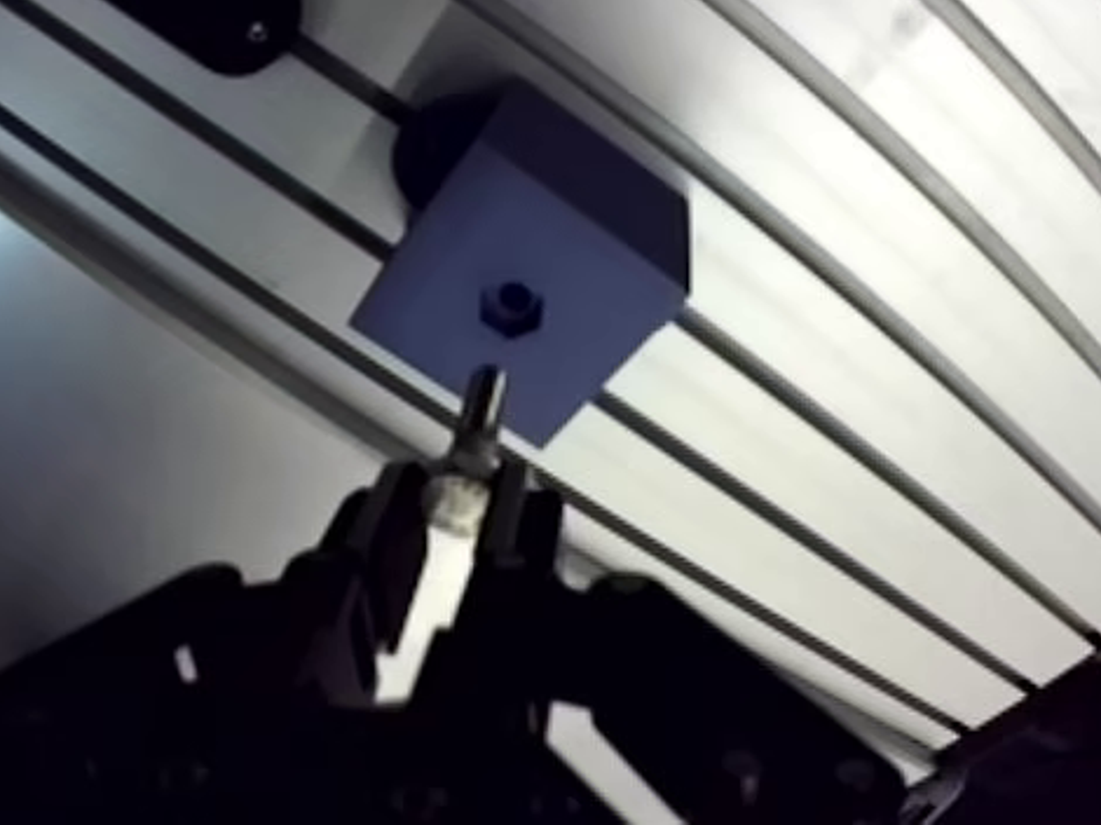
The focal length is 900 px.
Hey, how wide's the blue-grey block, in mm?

Roughly 73 mm.

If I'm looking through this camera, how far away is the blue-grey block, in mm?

Roughly 243 mm.

